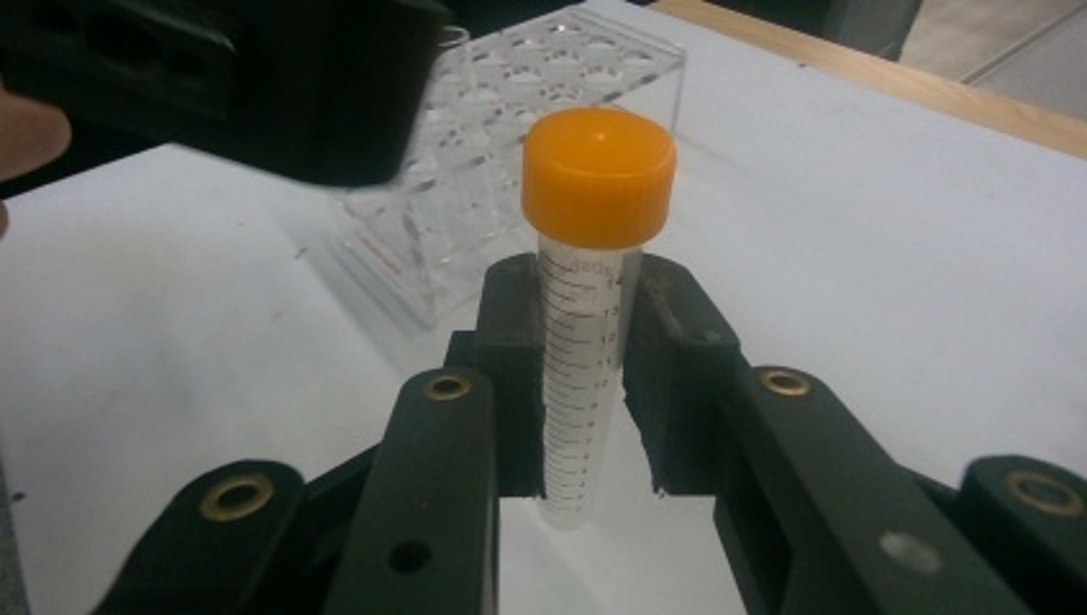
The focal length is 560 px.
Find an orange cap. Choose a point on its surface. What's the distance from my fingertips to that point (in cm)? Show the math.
Where the fingertips would meet: at (586, 350), depth ≈ 11.2 cm
Orange cap: at (598, 149), depth ≈ 6.7 cm
Forward = object depth − fingertip depth = 6.7 − 11.2 = -4.5 cm
Right of the fingertips ≈ -0.2 cm
Down from the fingertips ≈ -2.7 cm
Straight-line distance = √(forward² + right² + down²) = √((-4.5)² + (-0.2)² + (-2.7)²) = 5.3 cm
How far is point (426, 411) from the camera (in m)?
0.068
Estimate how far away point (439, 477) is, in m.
0.058
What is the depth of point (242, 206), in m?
0.298
